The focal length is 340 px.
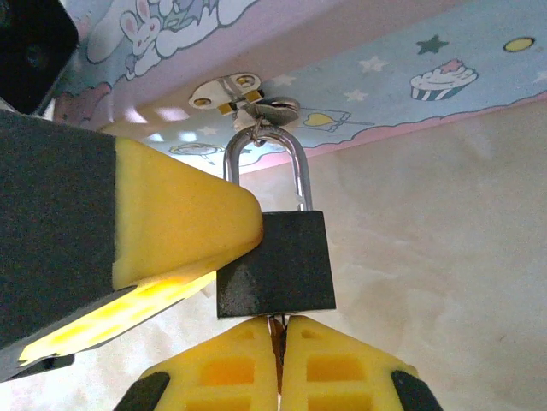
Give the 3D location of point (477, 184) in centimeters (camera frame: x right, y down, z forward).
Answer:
(6.6, -0.8, 10.9)

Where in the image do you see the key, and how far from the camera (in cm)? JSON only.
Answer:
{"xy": [275, 327], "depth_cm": 8.4}

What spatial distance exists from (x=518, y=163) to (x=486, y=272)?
35 millimetres

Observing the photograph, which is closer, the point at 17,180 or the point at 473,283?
the point at 17,180

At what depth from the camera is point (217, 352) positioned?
7.2 cm

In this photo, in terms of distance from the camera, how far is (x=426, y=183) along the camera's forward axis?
4.65 inches

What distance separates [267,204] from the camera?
0.523ft

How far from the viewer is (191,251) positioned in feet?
0.254

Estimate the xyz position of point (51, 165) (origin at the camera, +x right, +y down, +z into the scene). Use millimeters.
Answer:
(-47, -9, 70)

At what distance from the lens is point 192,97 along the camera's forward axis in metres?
0.096

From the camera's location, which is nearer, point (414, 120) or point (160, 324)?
point (414, 120)

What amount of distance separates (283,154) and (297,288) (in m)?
0.071

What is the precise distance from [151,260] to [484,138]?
0.108 m

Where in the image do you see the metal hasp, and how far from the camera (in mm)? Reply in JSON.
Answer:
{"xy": [226, 93], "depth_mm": 96}

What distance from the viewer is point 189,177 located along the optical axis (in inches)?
3.29

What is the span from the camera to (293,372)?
0.064m

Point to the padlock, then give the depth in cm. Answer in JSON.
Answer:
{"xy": [282, 270], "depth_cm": 9.1}

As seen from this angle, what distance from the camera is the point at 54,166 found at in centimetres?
7.0

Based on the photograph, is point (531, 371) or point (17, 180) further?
point (531, 371)

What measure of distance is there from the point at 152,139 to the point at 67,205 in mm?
56
